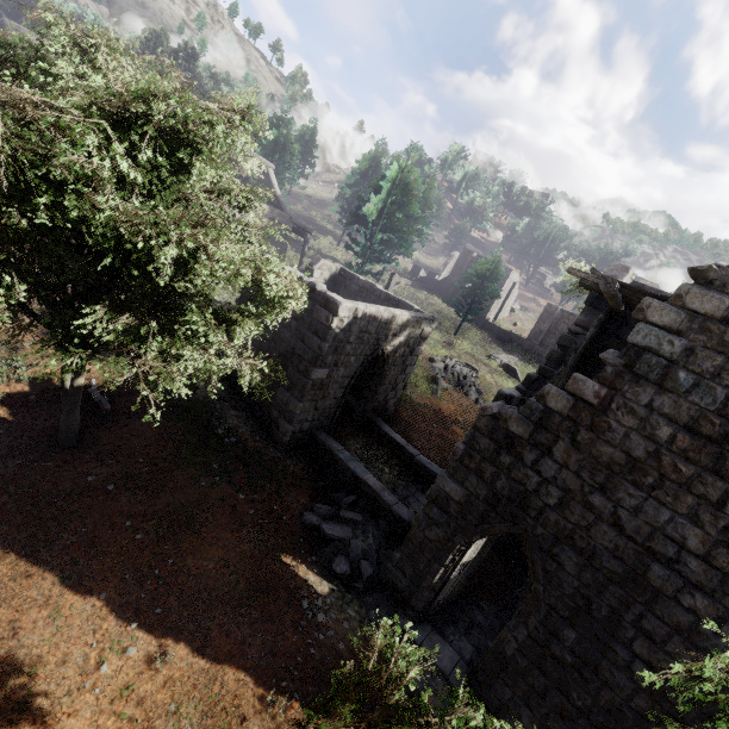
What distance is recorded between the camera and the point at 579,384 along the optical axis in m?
7.02

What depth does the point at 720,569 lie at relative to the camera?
5972mm

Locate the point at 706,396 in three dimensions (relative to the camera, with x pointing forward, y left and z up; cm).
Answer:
(601, -534, -48)

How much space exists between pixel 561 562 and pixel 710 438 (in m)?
3.34

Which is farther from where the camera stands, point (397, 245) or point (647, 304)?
point (397, 245)

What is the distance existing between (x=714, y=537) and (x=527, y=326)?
48.1 m

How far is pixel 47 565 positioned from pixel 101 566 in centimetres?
85

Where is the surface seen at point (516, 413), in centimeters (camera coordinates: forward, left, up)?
(772, -305, -98)

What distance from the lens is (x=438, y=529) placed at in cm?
886

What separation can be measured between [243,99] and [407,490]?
11807 mm

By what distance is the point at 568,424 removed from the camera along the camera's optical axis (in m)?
7.19

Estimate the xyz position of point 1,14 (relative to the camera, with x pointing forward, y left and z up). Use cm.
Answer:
(5296, 5177, 4999)

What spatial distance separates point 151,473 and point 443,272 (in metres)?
47.9

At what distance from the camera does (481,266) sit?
1226 inches

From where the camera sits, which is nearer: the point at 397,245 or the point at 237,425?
the point at 237,425

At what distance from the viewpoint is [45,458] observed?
8.50 m

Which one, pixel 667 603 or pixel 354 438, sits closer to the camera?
pixel 667 603

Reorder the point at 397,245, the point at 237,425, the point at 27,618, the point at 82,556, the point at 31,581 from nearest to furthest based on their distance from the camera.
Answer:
the point at 27,618 → the point at 31,581 → the point at 82,556 → the point at 237,425 → the point at 397,245

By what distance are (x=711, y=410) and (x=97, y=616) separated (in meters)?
10.6

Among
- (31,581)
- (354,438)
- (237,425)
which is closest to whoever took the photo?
(31,581)

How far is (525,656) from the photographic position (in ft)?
25.4

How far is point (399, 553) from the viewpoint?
9524 millimetres

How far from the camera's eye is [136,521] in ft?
26.7
